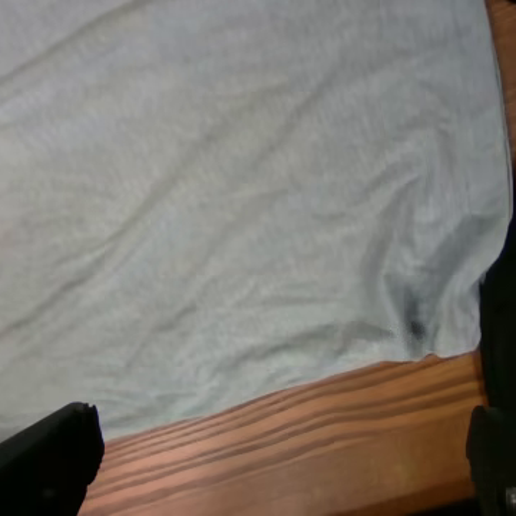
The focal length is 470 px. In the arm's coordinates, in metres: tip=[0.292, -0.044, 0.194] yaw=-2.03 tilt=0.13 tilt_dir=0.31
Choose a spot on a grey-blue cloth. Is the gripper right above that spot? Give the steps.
Grey-blue cloth: at (171, 191)
Spot straight below the gripper: (315, 203)
Offset right in the picture ≈ -0.091 m
Offset up in the picture ≈ 0.005 m
Picture right, in the arm's axes = (cos(yaw), sin(yaw)) = (cos(-2.03), sin(-2.03)) = (-0.443, -0.896)
Picture up, in the arm's axes = (-sin(yaw), cos(yaw)) = (0.896, -0.443)
Move = offset right · picture right + offset up · picture up = -0.091 · (-0.443, -0.896) + 0.005 · (0.896, -0.443) = (0.045, 0.079) m
Target = tip + move = (0.292, -0.044) + (0.045, 0.079) = (0.337, 0.035) m
Length of the move = √(0.045² + 0.079²) = 0.091 m
Lined up (within 0.02 m)? 0.091 ≥ 0.02, so no
